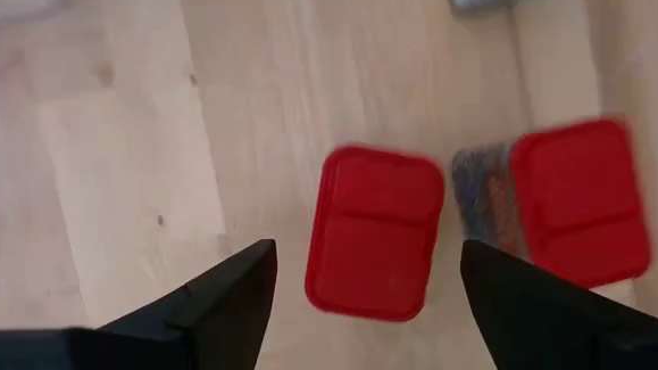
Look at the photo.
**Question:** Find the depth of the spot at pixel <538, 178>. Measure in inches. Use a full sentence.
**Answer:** The range from the camera to the spot at pixel <538, 178> is 5.4 in.

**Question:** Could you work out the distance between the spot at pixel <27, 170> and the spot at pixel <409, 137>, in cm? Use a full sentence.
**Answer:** A string stretched from the spot at pixel <27, 170> to the spot at pixel <409, 137> would measure 22.9 cm.

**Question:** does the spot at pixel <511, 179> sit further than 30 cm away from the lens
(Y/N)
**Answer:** N

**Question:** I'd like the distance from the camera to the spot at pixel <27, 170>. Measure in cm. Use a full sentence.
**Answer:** The distance between the lens and the spot at pixel <27, 170> is 22.2 cm.

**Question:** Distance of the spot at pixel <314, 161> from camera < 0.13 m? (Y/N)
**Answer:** N

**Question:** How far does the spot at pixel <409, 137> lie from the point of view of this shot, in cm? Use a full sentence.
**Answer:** The distance from the camera to the spot at pixel <409, 137> is 22.0 cm.

